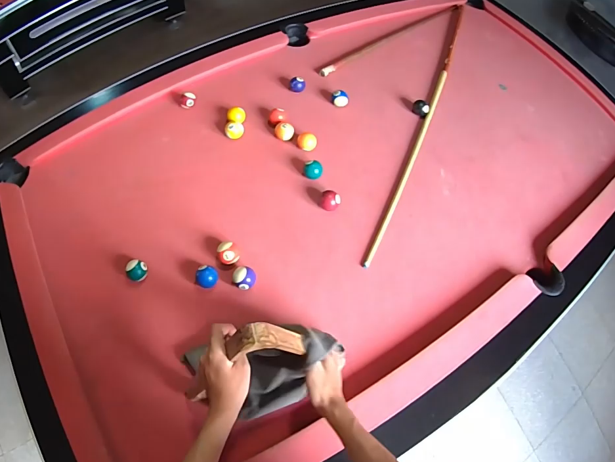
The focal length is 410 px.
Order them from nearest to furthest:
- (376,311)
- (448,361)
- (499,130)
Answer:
(448,361) < (376,311) < (499,130)

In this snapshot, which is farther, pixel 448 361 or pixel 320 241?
pixel 320 241

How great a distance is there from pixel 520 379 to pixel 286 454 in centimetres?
122.9

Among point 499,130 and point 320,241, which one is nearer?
point 320,241

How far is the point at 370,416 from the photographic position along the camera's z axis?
643 mm

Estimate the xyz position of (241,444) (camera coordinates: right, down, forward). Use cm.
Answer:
(-9.9, 34.9, 59.2)

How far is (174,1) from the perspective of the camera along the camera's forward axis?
2361 mm

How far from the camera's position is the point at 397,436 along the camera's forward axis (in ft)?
2.03

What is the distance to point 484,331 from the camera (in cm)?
74.3

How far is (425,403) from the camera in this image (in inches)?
26.67

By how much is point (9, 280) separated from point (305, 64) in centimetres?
99.7

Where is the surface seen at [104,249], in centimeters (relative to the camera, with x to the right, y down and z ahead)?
(-43.9, 3.3, 80.2)

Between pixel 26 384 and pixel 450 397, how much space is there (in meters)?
0.84

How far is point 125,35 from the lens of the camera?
232.4 centimetres

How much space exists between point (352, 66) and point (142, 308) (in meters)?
0.90

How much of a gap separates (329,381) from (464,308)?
385 mm

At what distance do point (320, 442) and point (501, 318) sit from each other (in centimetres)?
44.6

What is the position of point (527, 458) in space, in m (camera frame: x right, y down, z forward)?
(0.939, 0.835, 1.256)

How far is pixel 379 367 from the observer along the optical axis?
735 millimetres

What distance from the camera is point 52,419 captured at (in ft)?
1.91

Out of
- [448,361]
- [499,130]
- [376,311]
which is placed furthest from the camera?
[499,130]

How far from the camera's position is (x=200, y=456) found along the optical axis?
1.429ft
